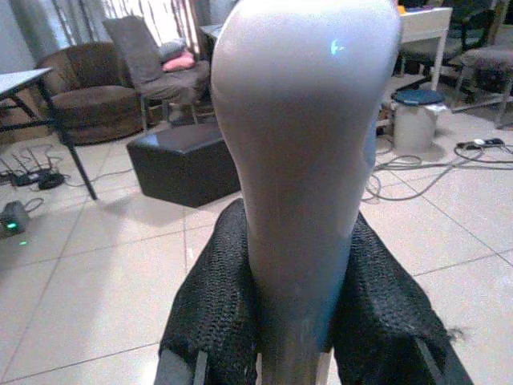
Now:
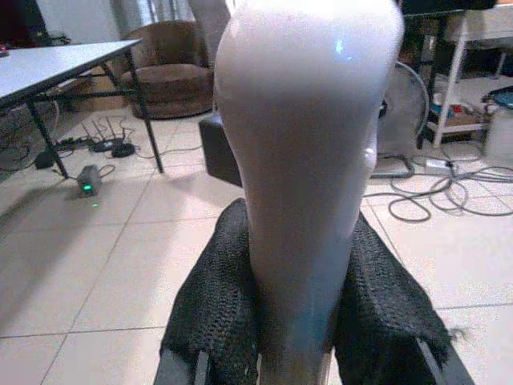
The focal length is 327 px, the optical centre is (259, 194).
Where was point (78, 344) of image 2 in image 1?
out of view
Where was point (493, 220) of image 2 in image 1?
[404, 204]
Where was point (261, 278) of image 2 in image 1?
on the gripper
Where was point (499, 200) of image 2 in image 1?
[408, 186]
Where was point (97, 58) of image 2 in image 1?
[6, 89]
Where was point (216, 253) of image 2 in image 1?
on the gripper
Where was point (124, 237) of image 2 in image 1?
[59, 270]
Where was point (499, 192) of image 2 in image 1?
[408, 179]
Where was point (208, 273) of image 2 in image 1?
on the gripper
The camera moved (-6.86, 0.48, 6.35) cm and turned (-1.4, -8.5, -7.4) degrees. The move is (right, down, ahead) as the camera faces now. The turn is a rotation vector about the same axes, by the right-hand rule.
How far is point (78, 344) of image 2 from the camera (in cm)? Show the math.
Same point in image 1: out of view, so can't triangulate
Estimated depth ≈ 90.3 cm
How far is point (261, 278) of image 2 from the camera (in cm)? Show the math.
Same point in image 1: it moves with the camera, so can't triangulate
Estimated depth ≈ 5.9 cm
